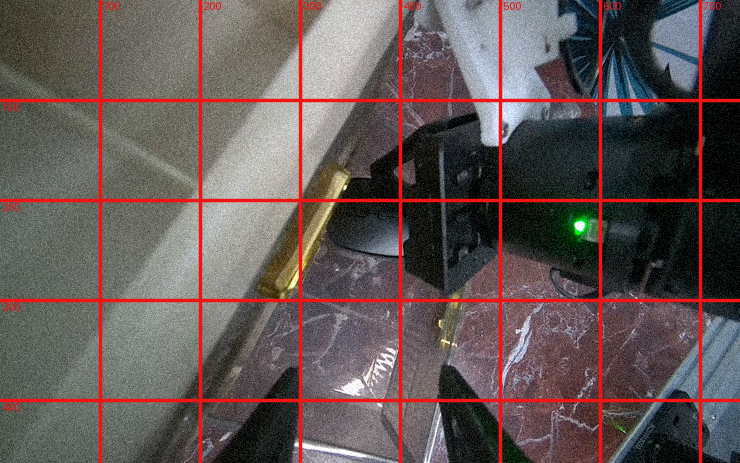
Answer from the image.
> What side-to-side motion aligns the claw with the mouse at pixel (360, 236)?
0.7cm to the left
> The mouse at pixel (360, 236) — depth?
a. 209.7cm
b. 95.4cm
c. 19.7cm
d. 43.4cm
c
